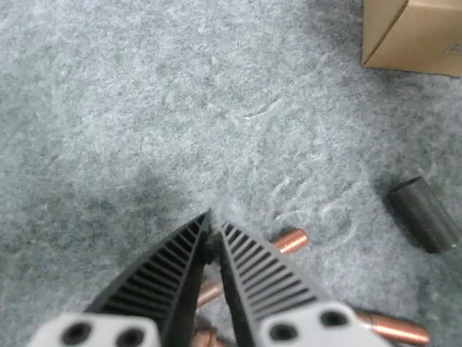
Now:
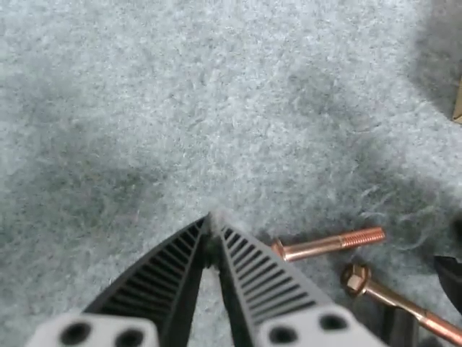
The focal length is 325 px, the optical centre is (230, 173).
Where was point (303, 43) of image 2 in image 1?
[164, 19]
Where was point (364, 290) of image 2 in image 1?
hidden
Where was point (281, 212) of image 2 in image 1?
hidden
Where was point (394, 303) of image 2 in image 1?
hidden
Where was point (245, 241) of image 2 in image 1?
on the gripper
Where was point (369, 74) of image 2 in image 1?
[252, 37]
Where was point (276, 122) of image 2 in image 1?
[152, 130]
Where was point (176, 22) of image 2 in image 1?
[1, 35]
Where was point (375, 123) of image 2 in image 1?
[272, 97]
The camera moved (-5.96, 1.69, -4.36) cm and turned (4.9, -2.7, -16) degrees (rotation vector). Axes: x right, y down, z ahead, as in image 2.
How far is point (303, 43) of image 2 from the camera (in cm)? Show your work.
In image 1: (164, 19)
Lens distortion: small
Without the rotation = (164, 19) rotated by (-4.9, 2.7, 16) degrees = (221, 43)
Shift in x = 221 - 303 = -82 px
Pixels from centre = 221 - 230 = -9 px
Depth = (focal length × move right - pixels from centre × move ahead) / shift = (325 × (-5.96) - (-9) × (-4.36)) / (-82) = (-1937 - 39.24) / (-82) = -1976.24 / (-82) = 24.1 cm
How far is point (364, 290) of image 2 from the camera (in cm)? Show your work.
In image 1: hidden, so can't triangulate
Depth by eye ≈ 18.2 cm
